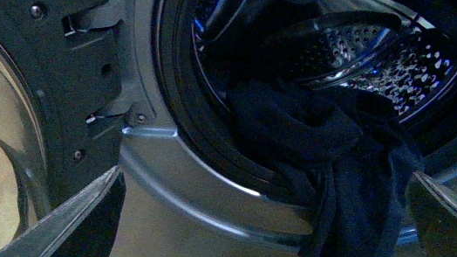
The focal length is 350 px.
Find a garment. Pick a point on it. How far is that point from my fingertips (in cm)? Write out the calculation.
Where the fingertips would meet: at (265, 179), depth ~ 10.2 cm
Garment: at (337, 143), depth ~ 38.1 cm
Ahead = object depth - fingertip depth = 38.1 - 10.2 = 27.9 cm
Right of the fingertips ~ 10.8 cm
Down from the fingertips ~ 1.2 cm
Distance = sqrt(ahead**2 + right**2 + down**2) = sqrt(27.9**2 + 10.8**2 + 1.2**2) = 29.9 cm
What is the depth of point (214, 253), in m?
0.475
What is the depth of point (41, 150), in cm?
23.5
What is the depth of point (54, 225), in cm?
7.2
